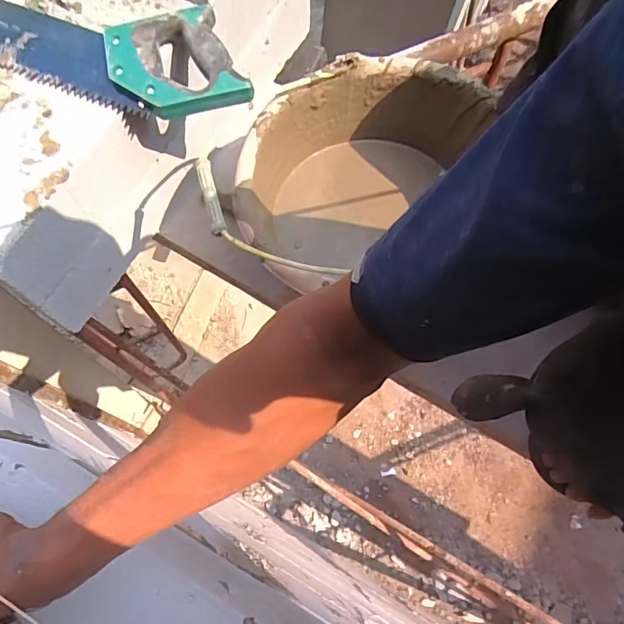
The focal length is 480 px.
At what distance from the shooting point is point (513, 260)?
20.8 centimetres

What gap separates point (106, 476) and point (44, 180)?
0.34 metres

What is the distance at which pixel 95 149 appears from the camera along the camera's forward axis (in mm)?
496

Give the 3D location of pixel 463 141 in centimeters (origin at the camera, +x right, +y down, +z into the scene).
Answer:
(16.2, -18.2, 57.6)

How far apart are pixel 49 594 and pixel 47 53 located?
51.6 cm

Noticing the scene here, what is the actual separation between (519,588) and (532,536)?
0.20 m

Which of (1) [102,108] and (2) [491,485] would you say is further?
(2) [491,485]

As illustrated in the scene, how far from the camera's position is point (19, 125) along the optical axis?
0.49m

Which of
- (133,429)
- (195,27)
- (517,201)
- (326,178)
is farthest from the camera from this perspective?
(133,429)

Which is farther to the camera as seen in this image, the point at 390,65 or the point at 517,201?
the point at 390,65

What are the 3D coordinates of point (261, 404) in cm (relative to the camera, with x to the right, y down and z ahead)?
(-3.0, 5.5, 27.5)

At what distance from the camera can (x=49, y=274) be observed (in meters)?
0.52

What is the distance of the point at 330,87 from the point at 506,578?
1.92 m

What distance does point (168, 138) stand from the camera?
0.60 metres

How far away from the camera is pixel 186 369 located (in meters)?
2.02

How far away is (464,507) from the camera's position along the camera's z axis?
6.314ft

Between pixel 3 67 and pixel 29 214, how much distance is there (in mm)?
174

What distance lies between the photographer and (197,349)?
2.10 m

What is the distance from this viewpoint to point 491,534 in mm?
1892

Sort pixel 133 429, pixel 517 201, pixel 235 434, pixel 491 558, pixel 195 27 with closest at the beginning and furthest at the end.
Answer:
pixel 517 201 → pixel 235 434 → pixel 195 27 → pixel 133 429 → pixel 491 558

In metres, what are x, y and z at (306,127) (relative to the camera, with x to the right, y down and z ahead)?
(-0.009, -0.199, 0.560)

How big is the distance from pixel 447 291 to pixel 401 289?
0.069 feet

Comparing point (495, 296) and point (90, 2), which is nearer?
point (495, 296)
